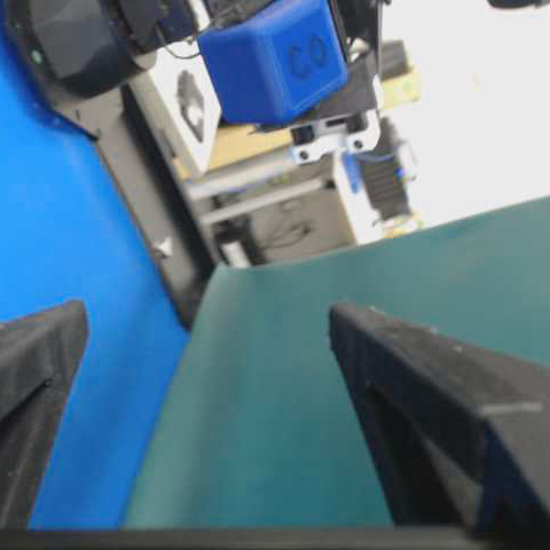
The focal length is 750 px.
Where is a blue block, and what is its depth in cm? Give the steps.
Position in the image: (275, 63)
Edge pixels: (214, 85), (339, 41)
Apparent size = sqrt((339 - 214)**2 + (85 - 41)**2) = 133 px
Physical size ~ 5.4 cm
Distance from the camera = focal length * physical size / apparent size = 750 * 5.4 / 133 = 30.5 cm
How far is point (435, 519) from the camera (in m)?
0.115
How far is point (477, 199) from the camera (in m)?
2.434
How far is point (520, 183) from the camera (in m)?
2.391
